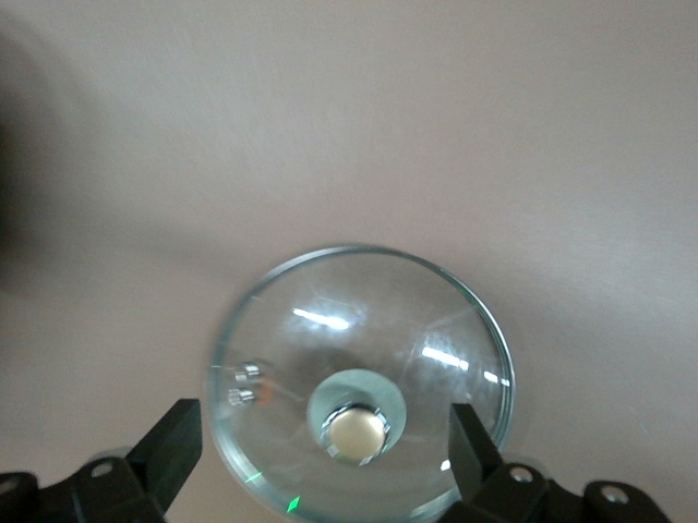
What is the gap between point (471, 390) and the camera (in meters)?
0.338

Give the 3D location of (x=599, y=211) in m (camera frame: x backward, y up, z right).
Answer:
(-0.315, 0.041, 0.185)

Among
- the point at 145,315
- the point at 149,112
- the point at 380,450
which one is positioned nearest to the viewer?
the point at 380,450

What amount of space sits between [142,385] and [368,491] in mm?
207

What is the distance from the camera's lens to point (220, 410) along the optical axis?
1.130 feet

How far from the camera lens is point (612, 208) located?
0.315 metres

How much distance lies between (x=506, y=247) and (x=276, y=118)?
0.197 metres

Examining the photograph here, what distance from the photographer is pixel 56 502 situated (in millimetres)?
100

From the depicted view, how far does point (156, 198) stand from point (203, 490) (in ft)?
0.809

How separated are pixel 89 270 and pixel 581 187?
1.253 feet

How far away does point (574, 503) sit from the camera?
0.101 metres

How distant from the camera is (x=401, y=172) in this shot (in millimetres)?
313

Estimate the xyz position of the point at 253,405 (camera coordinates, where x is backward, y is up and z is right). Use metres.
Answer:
(-0.343, -0.114, -0.081)

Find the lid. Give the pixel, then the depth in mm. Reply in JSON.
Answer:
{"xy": [328, 317], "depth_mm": 331}

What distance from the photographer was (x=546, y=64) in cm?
30.0

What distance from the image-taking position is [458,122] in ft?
1.008

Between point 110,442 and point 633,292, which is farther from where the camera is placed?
point 110,442

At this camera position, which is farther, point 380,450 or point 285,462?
point 285,462
